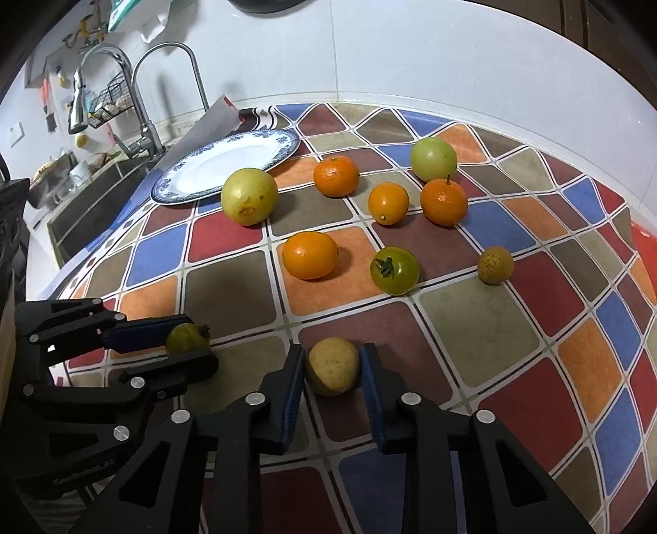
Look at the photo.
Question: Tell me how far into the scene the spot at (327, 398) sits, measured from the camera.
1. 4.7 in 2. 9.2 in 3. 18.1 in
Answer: 1

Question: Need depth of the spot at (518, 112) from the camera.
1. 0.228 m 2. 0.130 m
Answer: 1

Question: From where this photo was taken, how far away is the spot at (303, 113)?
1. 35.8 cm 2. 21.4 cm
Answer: 1

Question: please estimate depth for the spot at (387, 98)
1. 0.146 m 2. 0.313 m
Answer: 2

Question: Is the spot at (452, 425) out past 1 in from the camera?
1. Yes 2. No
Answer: 1

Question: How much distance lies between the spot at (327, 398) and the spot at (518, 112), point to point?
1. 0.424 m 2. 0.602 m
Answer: 1

